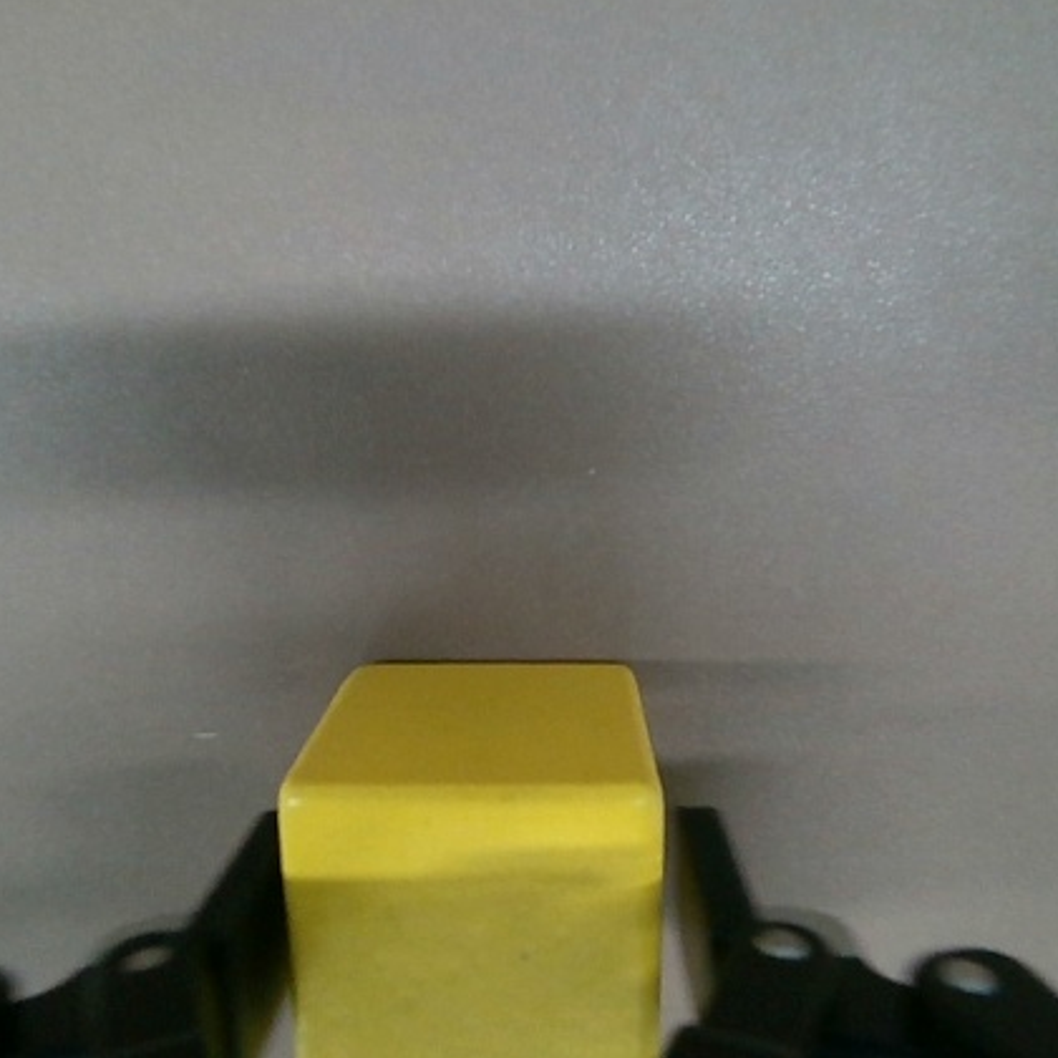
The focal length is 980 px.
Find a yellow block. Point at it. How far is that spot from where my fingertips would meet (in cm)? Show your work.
Where the fingertips would meet: pixel (491, 852), depth ≈ 16.4 cm
Yellow block: pixel (467, 802), depth ≈ 12.4 cm
Ahead = object depth - fingertip depth = 12.4 - 16.4 = -4.0 cm
Right of the fingertips ≈ 0.0 cm
Down from the fingertips ≈ -2.1 cm
Distance = sqrt(ahead^2 + right^2 + down^2) = sqrt((-4.0)^2 + 0.0^2 + (-2.1)^2) = 4.5 cm
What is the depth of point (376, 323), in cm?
15.7
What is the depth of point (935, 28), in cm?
14.9
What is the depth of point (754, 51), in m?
0.150
